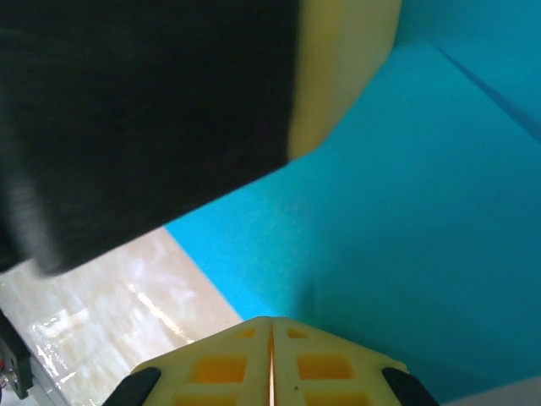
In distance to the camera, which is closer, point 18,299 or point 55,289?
point 55,289

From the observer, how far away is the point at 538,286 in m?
0.061

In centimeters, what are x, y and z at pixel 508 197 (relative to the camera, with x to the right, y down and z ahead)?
(4.4, -0.2, 6.1)

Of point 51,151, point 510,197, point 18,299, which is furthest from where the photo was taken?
point 18,299

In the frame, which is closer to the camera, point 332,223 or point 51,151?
point 51,151

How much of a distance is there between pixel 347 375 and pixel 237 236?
0.167 feet

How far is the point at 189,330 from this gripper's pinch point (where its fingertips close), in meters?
0.053

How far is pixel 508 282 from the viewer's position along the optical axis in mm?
64

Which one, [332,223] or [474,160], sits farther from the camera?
[332,223]

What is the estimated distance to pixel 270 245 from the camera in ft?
0.317

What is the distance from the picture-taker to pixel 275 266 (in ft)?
0.320

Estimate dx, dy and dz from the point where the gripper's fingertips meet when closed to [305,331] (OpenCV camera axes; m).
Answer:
(0.008, -0.005, -0.013)

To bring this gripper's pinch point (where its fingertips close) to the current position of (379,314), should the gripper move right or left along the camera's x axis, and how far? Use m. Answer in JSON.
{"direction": "right", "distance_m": 0.026}

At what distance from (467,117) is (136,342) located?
167mm

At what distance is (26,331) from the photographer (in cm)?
28.6

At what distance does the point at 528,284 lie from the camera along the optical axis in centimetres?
6.2

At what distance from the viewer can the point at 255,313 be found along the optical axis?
0.108 m

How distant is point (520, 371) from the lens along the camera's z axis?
6.7 cm

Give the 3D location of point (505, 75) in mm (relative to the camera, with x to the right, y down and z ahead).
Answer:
(40, -22, 56)

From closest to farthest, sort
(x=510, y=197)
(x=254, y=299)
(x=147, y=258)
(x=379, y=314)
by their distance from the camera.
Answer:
1. (x=510, y=197)
2. (x=379, y=314)
3. (x=254, y=299)
4. (x=147, y=258)

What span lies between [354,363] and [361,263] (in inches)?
0.94

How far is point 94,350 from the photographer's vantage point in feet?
0.659

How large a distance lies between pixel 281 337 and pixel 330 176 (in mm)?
39

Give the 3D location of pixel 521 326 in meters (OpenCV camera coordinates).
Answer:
(0.049, 0.024, 0.065)

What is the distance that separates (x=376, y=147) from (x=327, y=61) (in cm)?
3.7

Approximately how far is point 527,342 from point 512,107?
45 mm

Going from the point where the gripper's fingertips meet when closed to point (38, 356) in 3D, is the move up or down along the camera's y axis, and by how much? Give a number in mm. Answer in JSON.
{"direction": "down", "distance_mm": 94}
